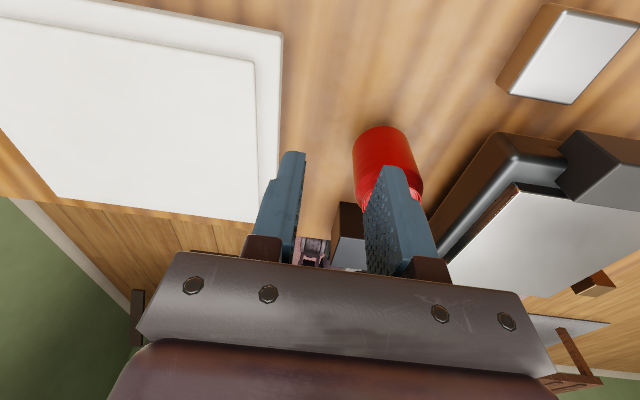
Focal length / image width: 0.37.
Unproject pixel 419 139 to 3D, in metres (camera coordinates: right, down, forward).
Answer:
(0.108, -0.066, 0.273)

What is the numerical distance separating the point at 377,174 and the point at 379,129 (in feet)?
0.21

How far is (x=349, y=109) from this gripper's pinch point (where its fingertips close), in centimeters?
15.1

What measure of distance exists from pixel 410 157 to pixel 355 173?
5.0 centimetres

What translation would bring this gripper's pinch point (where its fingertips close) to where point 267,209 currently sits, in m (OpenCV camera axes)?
(-0.027, 0.010, -0.043)

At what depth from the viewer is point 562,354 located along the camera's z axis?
123.56 inches

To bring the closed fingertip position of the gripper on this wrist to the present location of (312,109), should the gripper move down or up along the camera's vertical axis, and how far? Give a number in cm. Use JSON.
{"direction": "up", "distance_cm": 8.6}

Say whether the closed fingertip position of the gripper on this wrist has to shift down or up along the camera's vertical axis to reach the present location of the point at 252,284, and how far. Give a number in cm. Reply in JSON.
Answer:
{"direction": "down", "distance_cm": 2.7}

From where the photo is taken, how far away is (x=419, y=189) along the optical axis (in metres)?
0.21

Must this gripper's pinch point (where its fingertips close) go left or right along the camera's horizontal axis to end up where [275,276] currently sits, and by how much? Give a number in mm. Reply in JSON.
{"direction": "left", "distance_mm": 20}

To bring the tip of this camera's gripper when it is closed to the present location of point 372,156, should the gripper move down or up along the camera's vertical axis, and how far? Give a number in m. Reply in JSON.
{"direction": "up", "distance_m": 0.032}

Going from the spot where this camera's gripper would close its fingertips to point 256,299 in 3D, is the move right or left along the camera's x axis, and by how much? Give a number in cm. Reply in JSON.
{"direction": "left", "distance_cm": 2.4}

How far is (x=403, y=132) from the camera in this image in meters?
0.27

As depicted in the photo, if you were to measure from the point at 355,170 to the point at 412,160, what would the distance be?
0.05 meters

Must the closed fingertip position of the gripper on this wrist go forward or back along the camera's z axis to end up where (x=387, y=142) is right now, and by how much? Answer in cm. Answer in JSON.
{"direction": "forward", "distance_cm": 9.8}

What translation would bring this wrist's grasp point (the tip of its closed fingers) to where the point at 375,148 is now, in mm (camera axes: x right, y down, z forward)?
(41, -40, 96)

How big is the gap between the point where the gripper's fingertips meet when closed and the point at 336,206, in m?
0.22

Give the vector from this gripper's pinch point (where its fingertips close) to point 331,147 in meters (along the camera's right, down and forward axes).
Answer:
(0.004, -0.053, 0.155)

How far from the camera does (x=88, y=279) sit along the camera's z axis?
2.11 meters

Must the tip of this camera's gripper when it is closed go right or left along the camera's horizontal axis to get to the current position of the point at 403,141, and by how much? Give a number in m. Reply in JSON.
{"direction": "right", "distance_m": 0.070}
